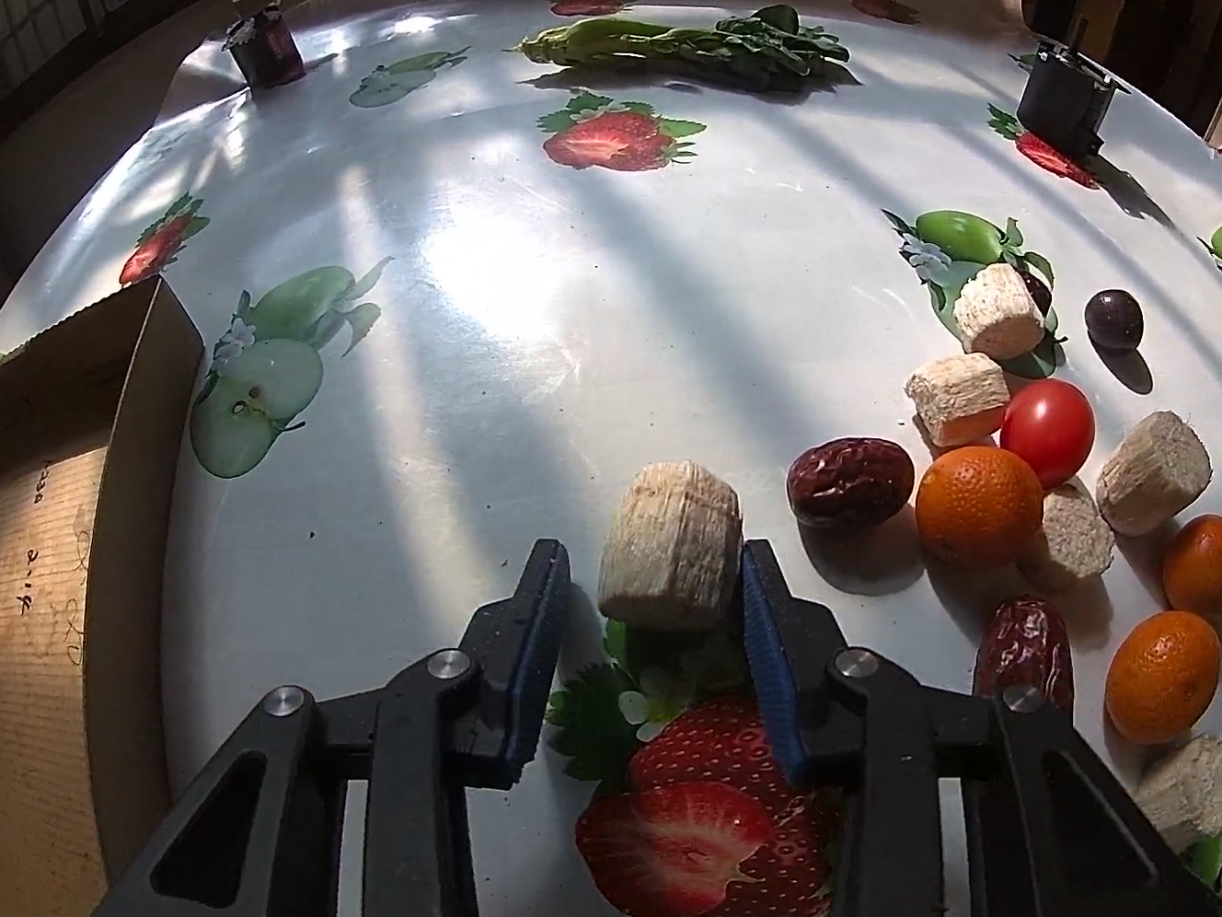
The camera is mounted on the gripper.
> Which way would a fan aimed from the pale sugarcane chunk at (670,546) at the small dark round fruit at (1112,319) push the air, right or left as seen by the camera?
right
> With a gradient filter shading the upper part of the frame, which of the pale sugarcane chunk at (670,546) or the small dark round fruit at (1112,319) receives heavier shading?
the small dark round fruit
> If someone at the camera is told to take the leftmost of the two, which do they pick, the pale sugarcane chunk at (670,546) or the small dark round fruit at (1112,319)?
the pale sugarcane chunk
